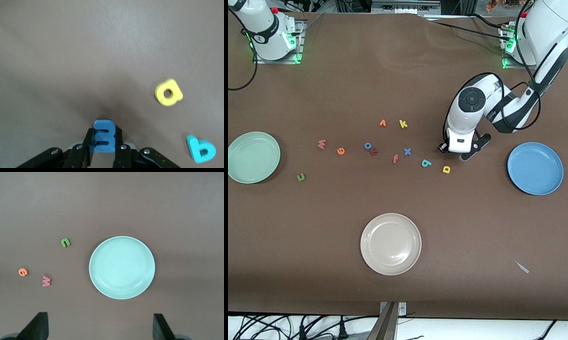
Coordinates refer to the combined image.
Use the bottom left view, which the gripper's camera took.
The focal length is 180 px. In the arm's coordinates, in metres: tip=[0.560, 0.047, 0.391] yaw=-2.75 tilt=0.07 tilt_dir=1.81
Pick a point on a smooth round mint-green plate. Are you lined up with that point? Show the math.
Smooth round mint-green plate: pixel (122, 268)
Where the gripper would land: (110, 249)
Offset right in the image ≈ 0.036 m
Offset up in the image ≈ -0.060 m
Image right, in the arm's axes = (cos(yaw), sin(yaw)) = (cos(-2.75), sin(-2.75)) = (-0.924, -0.382)
Image up, in the arm's axes = (-sin(yaw), cos(yaw)) = (0.382, -0.924)
Move = offset right × image right + offset up × image up = 0.036 × (-0.924, -0.382) + (-0.060) × (0.382, -0.924) = (-0.056, 0.042) m
New position = tip + move = (0.560, 0.047) + (-0.056, 0.042) = (0.504, 0.089) m
Distance to move = √((-0.056)² + 0.042²) = 0.070 m
Lined up (within 0.02 m)? 0.070 ≥ 0.02, so no
